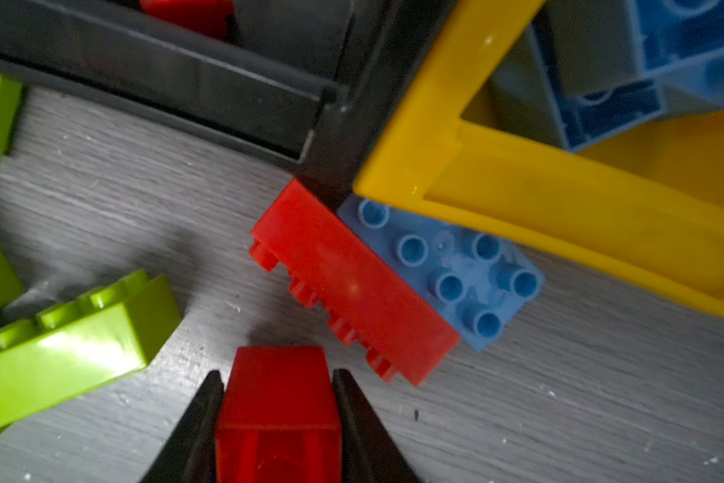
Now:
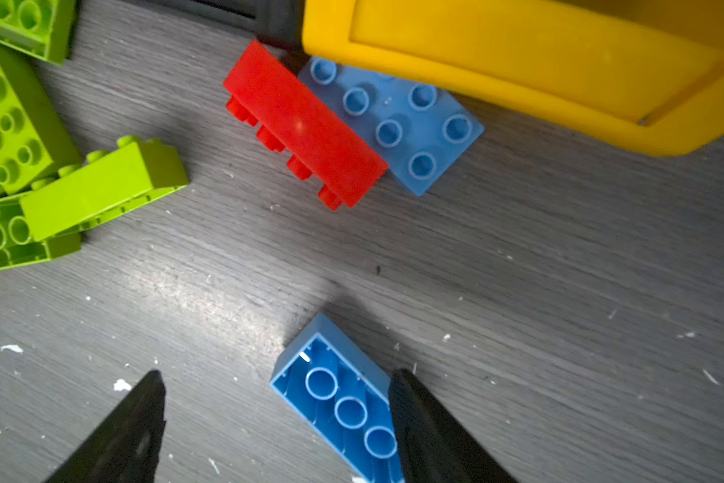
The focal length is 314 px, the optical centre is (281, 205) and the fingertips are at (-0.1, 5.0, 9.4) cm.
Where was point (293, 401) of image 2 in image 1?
out of view
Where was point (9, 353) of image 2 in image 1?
out of view
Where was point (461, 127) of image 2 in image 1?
[531, 283]
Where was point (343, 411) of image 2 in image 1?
out of view
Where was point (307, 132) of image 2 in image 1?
[362, 296]
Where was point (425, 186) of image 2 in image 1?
[487, 342]
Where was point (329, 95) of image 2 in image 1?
[379, 241]
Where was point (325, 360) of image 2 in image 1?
out of view
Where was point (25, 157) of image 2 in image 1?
out of view
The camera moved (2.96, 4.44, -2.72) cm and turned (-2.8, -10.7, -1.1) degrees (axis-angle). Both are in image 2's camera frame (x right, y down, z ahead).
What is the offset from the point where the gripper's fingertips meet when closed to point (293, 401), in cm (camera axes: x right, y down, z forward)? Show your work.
Match in image 1: out of view, so can't triangulate
Estimated depth ≈ 13.0 cm
Right of the camera ≈ 0.5 cm
Down from the camera ≈ 7.6 cm
Offset = (right, down, depth) − fingertips = (0.5, 7.6, 13.0) − (-0.1, 5.0, 9.4) = (0.6, 2.6, 3.6) cm
Between the fingers? no
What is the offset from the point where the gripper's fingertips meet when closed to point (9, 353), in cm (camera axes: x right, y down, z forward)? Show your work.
Match in image 1: out of view, so can't triangulate
Estimated depth ≈ 18.8 cm
Right of the camera ≈ -16.4 cm
Down from the camera ≈ 8.3 cm
Offset = (right, down, depth) − fingertips = (-16.4, 8.3, 18.8) − (-0.1, 5.0, 9.4) = (-16.3, 3.3, 9.4) cm
Between the fingers? no
